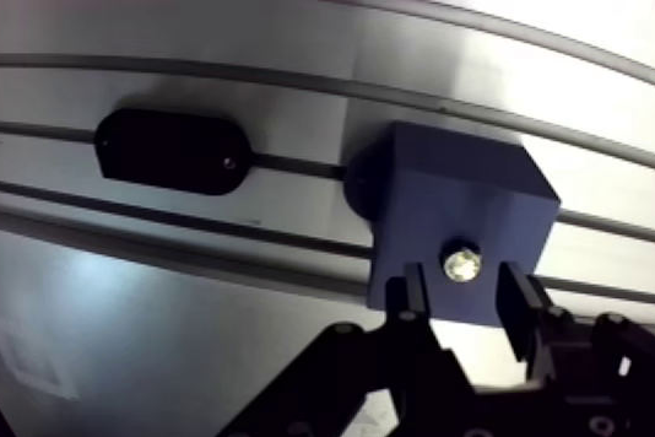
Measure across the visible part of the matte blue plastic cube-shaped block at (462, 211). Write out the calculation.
True size ≈ 9.4 cm
Opposite edges: (447, 318), (473, 137)
Apparent size = √((473 - 447)² + (318 - 137)²) = 183 px
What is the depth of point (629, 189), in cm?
26.5
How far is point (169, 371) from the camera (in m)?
0.35
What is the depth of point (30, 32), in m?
0.22
